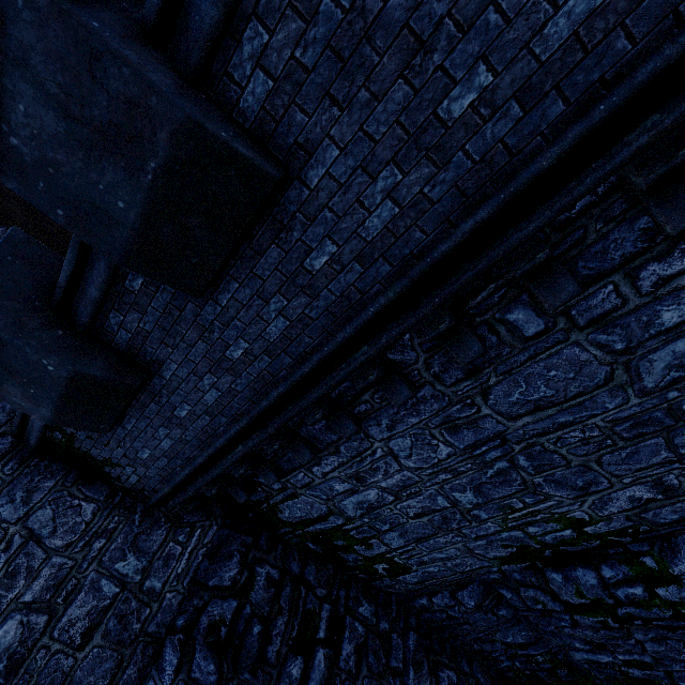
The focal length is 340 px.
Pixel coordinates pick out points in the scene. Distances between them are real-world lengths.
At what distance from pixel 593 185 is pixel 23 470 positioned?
27.5 feet

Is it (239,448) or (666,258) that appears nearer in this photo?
(666,258)

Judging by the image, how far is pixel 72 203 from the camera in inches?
97.7

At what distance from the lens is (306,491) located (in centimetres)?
620

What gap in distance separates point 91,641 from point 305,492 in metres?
3.75

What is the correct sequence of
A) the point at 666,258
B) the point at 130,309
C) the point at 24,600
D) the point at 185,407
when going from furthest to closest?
the point at 24,600 > the point at 185,407 > the point at 130,309 > the point at 666,258

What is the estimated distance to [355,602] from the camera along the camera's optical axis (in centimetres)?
764

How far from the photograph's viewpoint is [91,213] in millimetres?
2498

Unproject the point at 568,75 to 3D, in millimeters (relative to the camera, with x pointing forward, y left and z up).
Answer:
(2041, -1349, 1591)

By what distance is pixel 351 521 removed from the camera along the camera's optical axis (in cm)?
658

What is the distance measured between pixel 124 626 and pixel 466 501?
584 cm

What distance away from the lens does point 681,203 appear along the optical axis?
103 inches

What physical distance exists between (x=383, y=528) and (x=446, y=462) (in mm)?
2381

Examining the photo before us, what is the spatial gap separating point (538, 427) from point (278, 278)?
3.74 meters

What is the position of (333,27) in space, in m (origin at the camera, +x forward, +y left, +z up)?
(2.08, 0.06, 1.92)

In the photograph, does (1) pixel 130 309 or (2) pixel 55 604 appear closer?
(1) pixel 130 309

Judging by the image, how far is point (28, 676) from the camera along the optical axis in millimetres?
4656

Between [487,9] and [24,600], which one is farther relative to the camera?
[24,600]

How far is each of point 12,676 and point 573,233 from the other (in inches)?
337

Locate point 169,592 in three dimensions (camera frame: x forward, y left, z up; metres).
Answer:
(6.05, 3.05, -4.41)

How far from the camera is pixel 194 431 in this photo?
15.8 feet

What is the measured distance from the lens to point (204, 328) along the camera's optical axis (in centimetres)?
365

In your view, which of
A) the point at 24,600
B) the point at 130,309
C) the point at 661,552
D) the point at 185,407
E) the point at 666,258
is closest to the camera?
the point at 666,258
